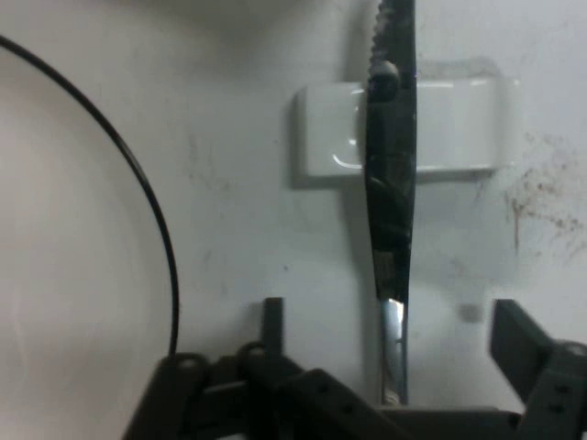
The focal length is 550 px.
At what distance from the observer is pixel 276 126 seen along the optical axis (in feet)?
0.659

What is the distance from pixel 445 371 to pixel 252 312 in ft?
0.257

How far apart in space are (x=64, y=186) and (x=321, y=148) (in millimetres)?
92

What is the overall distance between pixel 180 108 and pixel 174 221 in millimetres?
41

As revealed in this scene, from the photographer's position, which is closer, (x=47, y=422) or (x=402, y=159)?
(x=402, y=159)

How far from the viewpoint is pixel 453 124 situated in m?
0.189

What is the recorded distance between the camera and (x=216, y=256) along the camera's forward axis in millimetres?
208

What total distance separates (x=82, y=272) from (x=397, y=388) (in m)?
0.125

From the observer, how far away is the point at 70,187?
19.9cm

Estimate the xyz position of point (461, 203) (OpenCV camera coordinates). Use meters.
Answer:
(0.062, -0.006, 0.207)

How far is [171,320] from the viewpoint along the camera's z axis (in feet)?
0.677

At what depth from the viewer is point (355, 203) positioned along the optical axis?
0.676ft

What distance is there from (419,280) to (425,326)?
0.060 ft

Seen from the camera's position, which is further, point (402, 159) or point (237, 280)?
point (237, 280)

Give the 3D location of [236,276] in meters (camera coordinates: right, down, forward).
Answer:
(-0.022, 0.022, 0.209)

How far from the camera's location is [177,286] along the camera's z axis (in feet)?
0.665

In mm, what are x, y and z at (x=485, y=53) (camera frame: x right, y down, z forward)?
(68, -59, 199)

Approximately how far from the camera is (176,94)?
0.650 feet

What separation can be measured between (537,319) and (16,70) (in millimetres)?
209

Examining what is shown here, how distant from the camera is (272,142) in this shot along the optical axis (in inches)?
7.94
